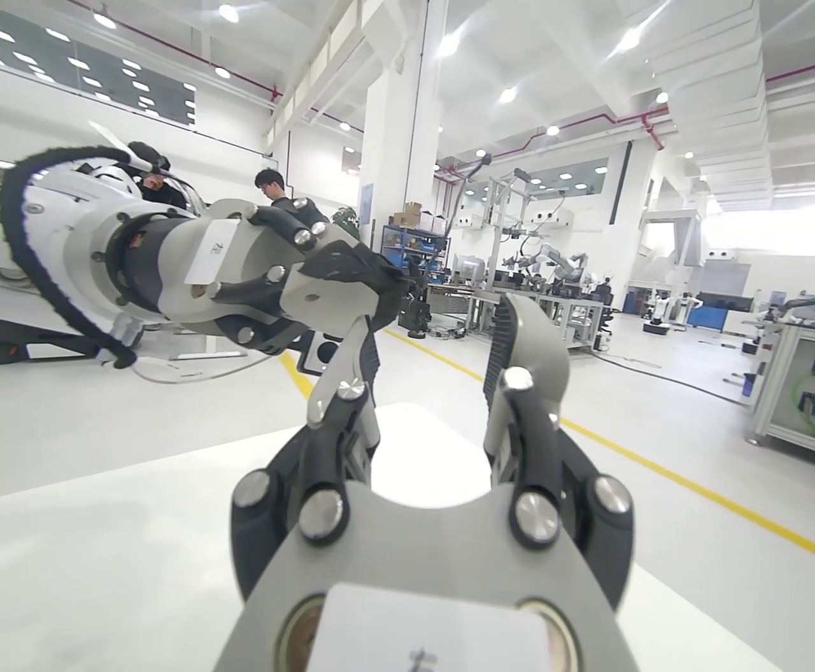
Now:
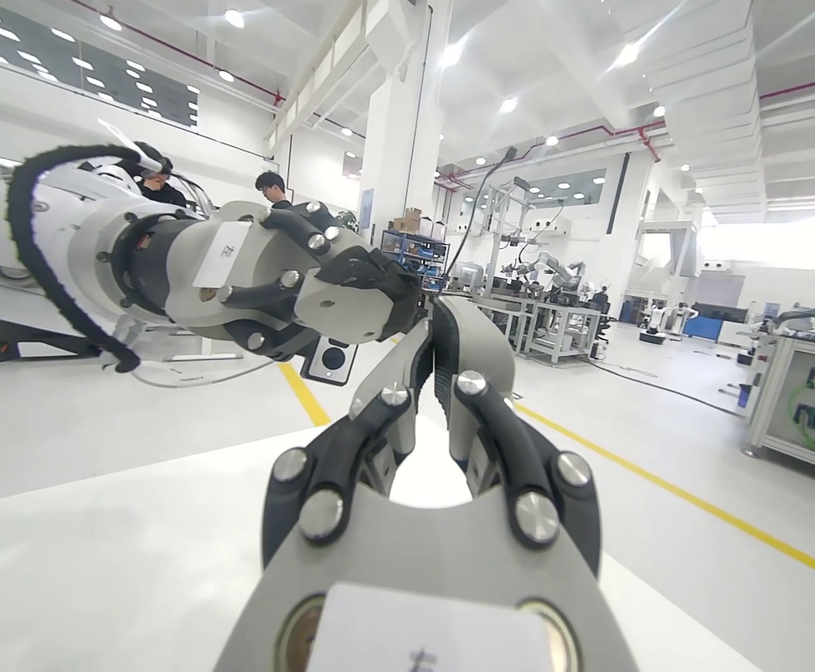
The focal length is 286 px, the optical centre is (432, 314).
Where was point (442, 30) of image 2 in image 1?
[439, 20]
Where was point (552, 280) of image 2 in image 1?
[554, 272]
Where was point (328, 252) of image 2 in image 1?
[314, 247]
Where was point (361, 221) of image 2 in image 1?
[362, 217]
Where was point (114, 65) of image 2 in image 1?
[110, 65]
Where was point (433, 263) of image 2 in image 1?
[435, 258]
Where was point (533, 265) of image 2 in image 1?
[534, 258]
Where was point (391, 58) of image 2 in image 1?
[388, 49]
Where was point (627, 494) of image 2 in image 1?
[630, 483]
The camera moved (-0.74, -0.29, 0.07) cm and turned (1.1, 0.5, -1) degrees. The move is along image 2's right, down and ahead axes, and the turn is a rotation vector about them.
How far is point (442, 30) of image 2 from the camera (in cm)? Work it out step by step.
Same point in image 1: (439, 20)
Lens distortion: small
Without the rotation = (439, 20) rotated by (-1.1, -0.5, 1) degrees = (441, 31)
Disparity in x = 441 - 442 = -1 px, too small to triangulate
Depth ~ 437.1 cm
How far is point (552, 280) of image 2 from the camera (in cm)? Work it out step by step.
Same point in image 1: (554, 272)
Lens distortion: small
Without the rotation = (554, 272) rotated by (-1.1, -0.5, 1) degrees = (551, 280)
Disparity in x = 551 - 552 = -1 px, too small to triangulate
Depth ~ 396.6 cm
